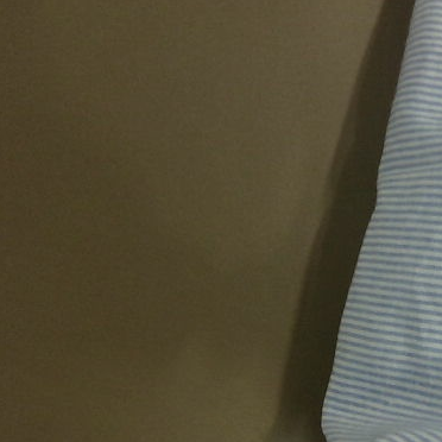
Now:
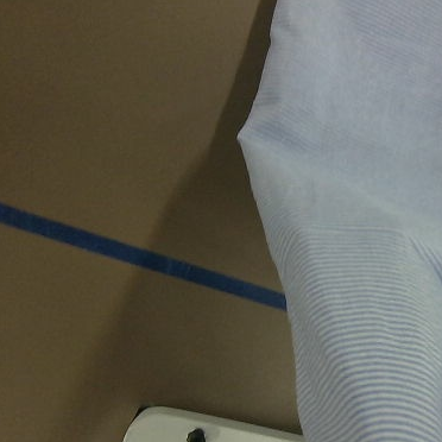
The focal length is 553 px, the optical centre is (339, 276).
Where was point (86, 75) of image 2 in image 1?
out of view
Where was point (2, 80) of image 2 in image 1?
out of view
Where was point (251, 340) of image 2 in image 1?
out of view
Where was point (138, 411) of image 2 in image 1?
out of view
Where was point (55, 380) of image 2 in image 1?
out of view
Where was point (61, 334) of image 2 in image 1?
out of view
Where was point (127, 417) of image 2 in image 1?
out of view
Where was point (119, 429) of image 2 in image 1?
out of view
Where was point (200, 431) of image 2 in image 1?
out of view
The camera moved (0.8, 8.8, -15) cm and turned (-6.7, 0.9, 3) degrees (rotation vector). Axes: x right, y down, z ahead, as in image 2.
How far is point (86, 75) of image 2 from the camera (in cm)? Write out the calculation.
Match in image 1: out of view, so can't triangulate
Depth: about 29.5 cm
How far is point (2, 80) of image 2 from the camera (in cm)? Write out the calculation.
Match in image 1: out of view, so can't triangulate
Depth: about 28.3 cm
